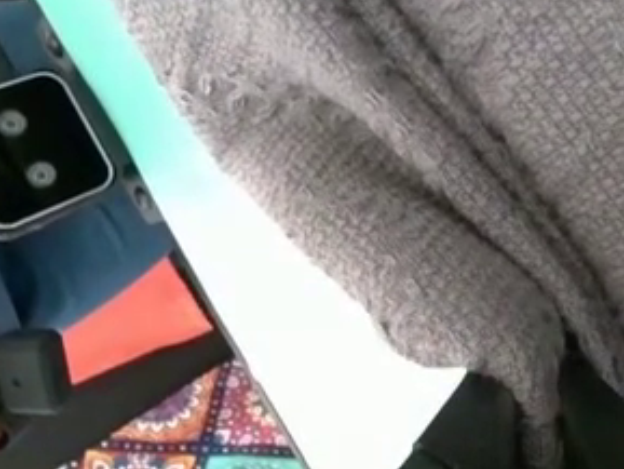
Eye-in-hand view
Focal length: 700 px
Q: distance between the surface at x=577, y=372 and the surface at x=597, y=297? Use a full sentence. The real-world distance between the surface at x=577, y=372 and the surface at x=597, y=297 is approximately 2.0 centimetres.
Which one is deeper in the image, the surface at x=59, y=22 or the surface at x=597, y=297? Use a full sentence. Looking at the surface at x=597, y=297 and the surface at x=59, y=22, the one further back is the surface at x=59, y=22.
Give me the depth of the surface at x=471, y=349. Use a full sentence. Looking through the camera, the surface at x=471, y=349 is about 9.6 centimetres away.
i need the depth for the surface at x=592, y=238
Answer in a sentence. The distance from the camera to the surface at x=592, y=238 comes out to 10.9 centimetres.
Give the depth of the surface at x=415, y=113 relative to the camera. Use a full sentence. The camera sees the surface at x=415, y=113 at a depth of 11.3 centimetres.
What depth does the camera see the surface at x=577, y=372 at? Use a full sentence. Along the camera's viewing axis, the surface at x=577, y=372 is 9.3 centimetres out.
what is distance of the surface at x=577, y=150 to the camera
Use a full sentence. The camera sees the surface at x=577, y=150 at a depth of 10.7 centimetres.
